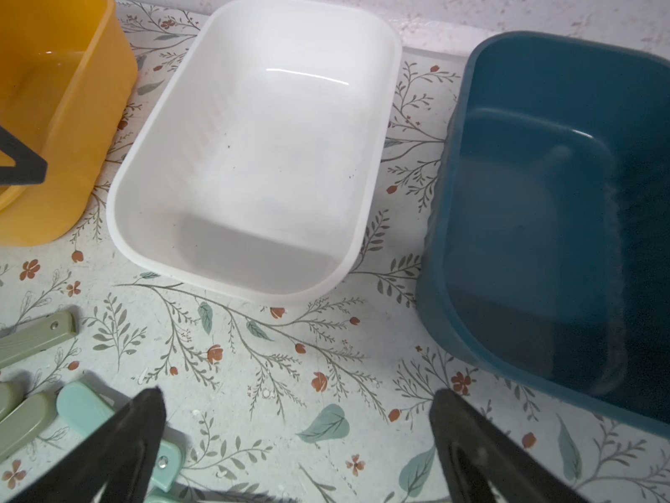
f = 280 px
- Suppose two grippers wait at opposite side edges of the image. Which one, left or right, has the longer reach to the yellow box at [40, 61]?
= right
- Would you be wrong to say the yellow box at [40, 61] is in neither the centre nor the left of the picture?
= yes
